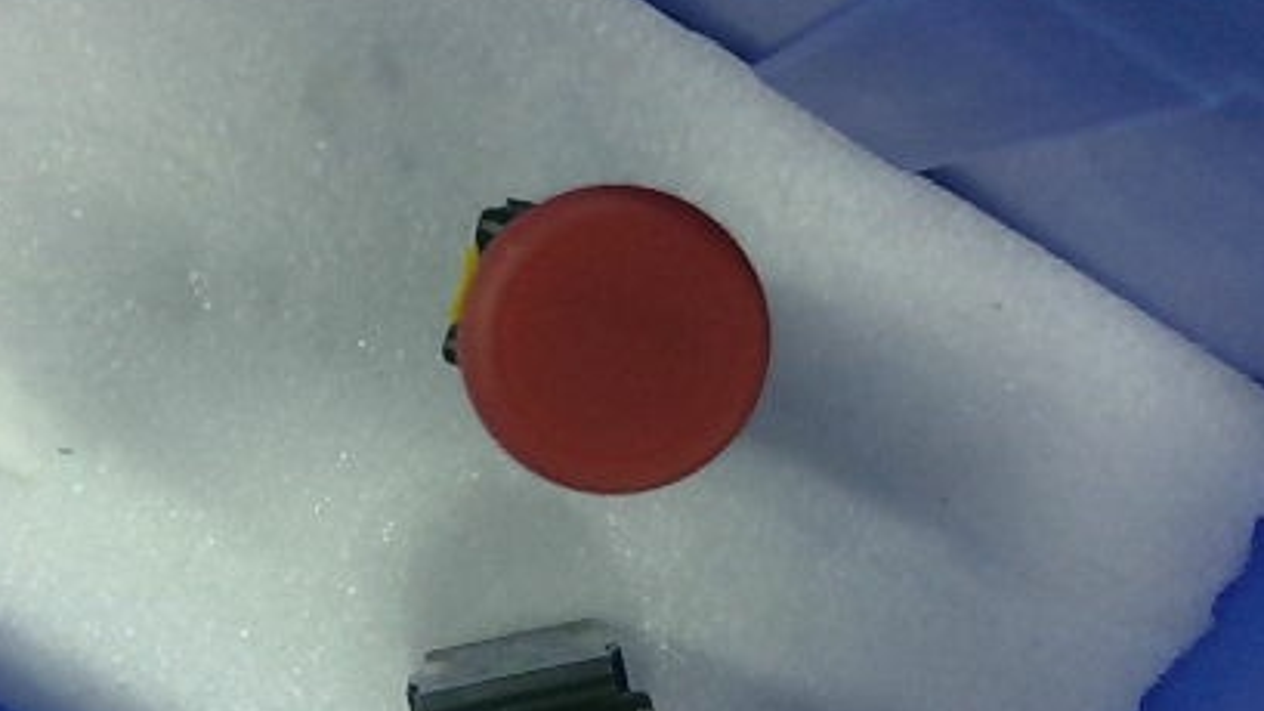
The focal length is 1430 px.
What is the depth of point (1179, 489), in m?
0.252
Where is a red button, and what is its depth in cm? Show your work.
Position in the image: (613, 319)
Edge pixels: (505, 230), (721, 446)
Size in the image = √((721 − 505)² + (446 − 230)²) = 305 px
True size ≈ 3.7 cm
Distance = focal length × true size / size in the image = 1430 × 3.7 / 305 = 17.3 cm
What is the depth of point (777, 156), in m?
0.245
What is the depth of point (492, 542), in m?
0.256
